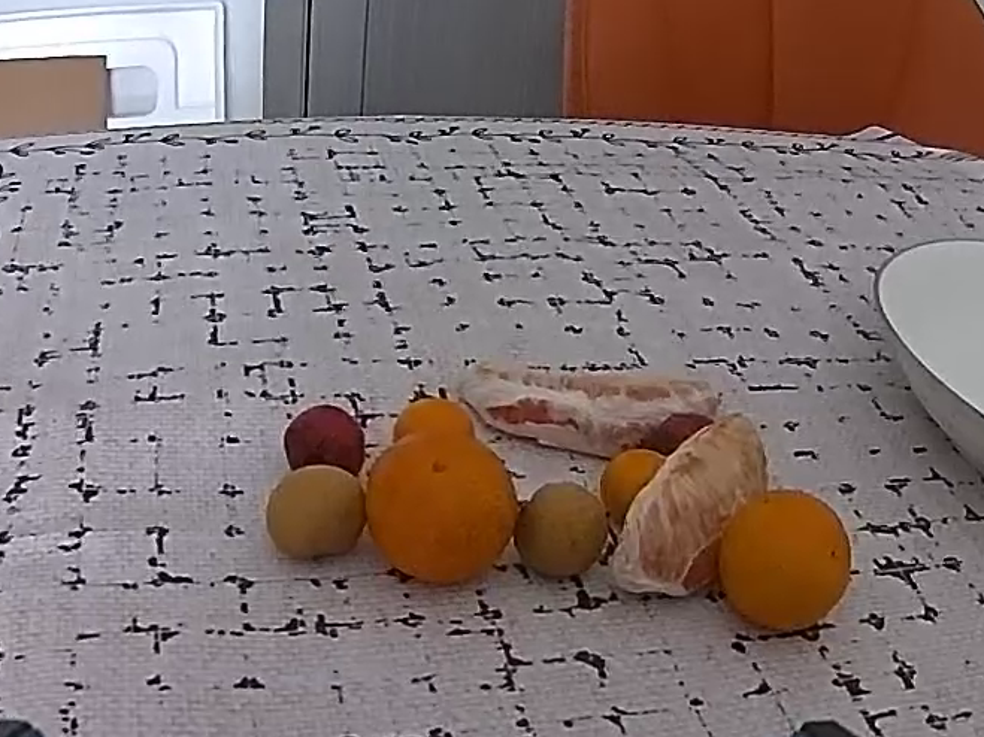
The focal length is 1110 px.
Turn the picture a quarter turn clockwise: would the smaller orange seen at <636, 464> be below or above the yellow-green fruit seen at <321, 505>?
below
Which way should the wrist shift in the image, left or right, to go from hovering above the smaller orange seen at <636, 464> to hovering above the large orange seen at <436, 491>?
left
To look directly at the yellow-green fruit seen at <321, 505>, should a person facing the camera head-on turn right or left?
right
